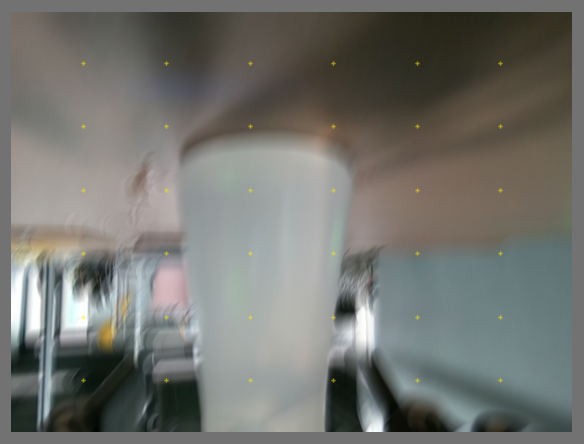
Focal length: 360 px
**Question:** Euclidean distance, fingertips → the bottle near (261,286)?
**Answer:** 5.7 cm.

